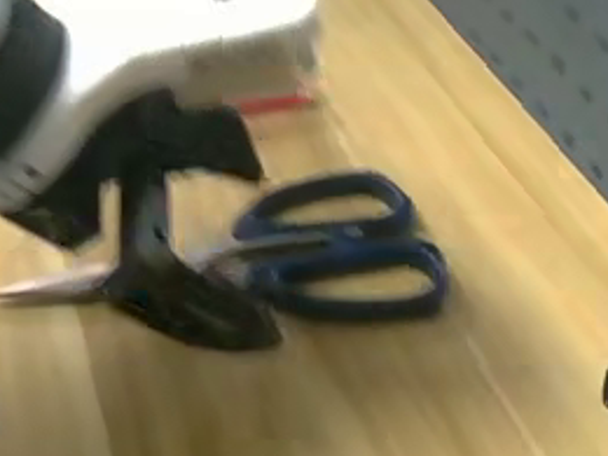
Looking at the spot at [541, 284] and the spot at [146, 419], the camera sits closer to the spot at [146, 419].
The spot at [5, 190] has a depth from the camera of 11.3 inches.
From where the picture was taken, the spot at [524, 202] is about 16.3 inches away.
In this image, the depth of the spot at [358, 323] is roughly 14.2 inches.
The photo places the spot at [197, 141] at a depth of 12.5 inches.
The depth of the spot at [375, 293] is 14.8 inches.
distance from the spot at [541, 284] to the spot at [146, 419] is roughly 6.6 inches
